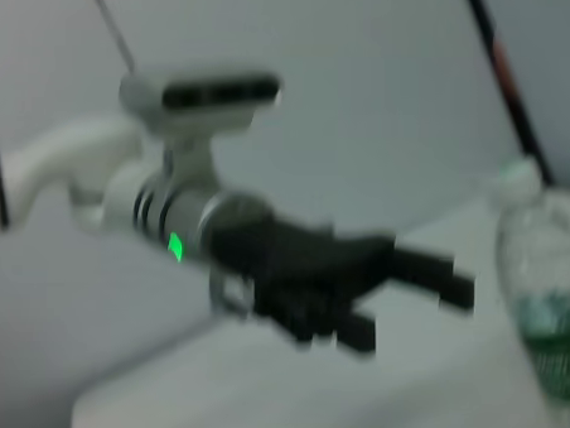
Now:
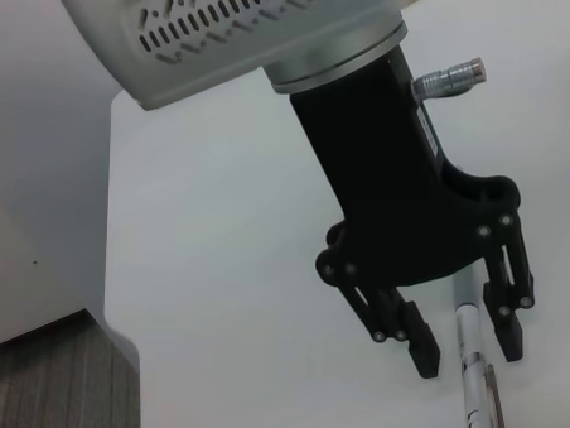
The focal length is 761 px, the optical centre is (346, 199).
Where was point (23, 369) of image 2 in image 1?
out of view
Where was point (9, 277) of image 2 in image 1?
out of view
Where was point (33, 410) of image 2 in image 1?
out of view
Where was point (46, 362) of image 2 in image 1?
out of view
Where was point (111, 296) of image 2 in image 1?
out of view
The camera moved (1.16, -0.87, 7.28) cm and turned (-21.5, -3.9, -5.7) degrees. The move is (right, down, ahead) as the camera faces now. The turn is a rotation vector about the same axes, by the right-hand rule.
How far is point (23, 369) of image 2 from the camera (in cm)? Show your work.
In image 1: out of view, so can't triangulate
Estimated depth ≈ 174.3 cm
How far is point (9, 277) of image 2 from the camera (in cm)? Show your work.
In image 1: out of view, so can't triangulate
Estimated depth ≈ 168.3 cm
